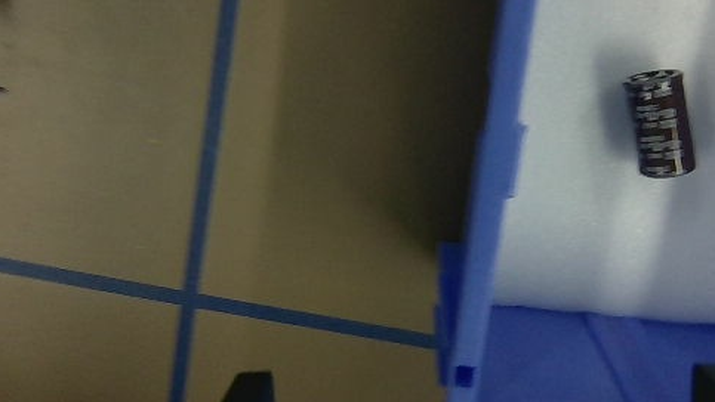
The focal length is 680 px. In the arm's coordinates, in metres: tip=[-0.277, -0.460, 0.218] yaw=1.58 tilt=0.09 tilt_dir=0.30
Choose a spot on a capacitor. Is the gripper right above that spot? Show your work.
Capacitor: at (655, 92)
Going straight down, the gripper lands at: (438, 159)
Offset right in the picture ≈ 0.115 m
Offset up in the picture ≈ 0.039 m
Picture right, in the arm's axes = (cos(yaw), sin(yaw)) = (cos(1.58), sin(1.58)) = (-0.009, 1.000)
Picture up, in the arm's axes = (-sin(yaw), cos(yaw)) = (-1.000, -0.009)
Move = offset right × picture right + offset up × picture up = 0.115 × (-0.009, 1.000) + 0.039 × (-1.000, -0.009) = (-0.040, 0.115) m
New position = tip + move = (-0.277, -0.460) + (-0.040, 0.115) = (-0.317, -0.345) m
Distance to move = √((-0.040)² + 0.115²) = 0.122 m
Lined up (within 0.02 m)? 0.122 ≥ 0.02, so no
